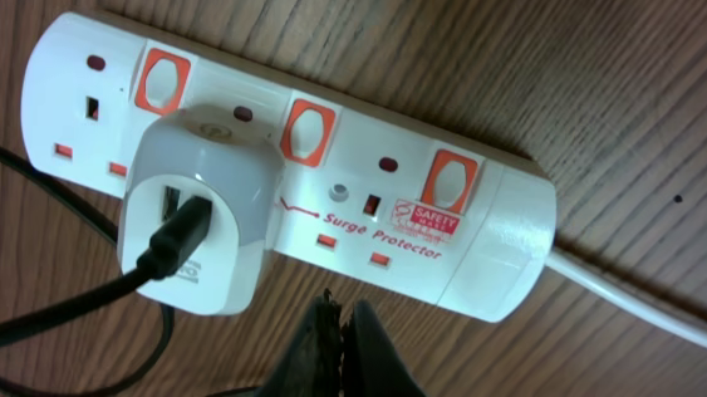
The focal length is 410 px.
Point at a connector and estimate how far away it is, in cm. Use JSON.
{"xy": [180, 235], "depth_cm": 10.5}
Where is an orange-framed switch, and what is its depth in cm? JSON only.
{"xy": [452, 171], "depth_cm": 14.6}
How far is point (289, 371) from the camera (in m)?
0.062
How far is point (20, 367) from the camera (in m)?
0.249
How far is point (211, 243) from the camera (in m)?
0.124
